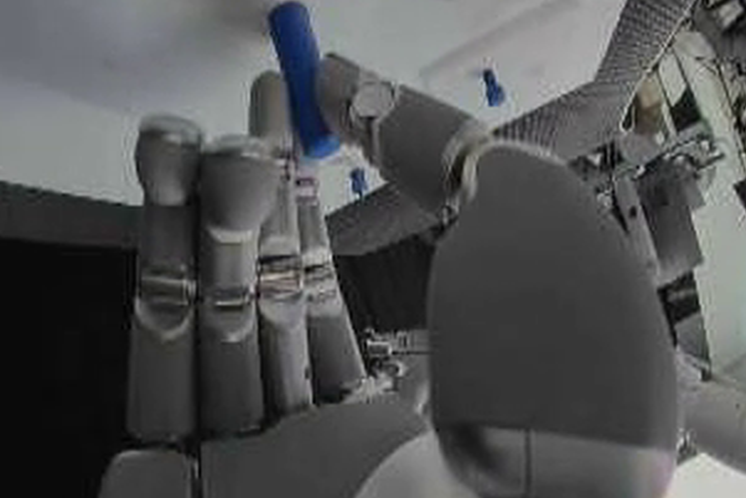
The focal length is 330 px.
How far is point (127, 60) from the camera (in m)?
0.116
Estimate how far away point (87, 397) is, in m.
0.239
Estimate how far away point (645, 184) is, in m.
1.133
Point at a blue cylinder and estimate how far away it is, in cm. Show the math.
Location: (291, 26)
Edges: (285, 4), (322, 156)
Apparent size = √((322 - 285)² + (156 - 4)²) = 156 px
True size ≈ 5.0 cm
Depth = focal length × true size / apparent size = 330 × 5.0 / 156 = 10.6 cm
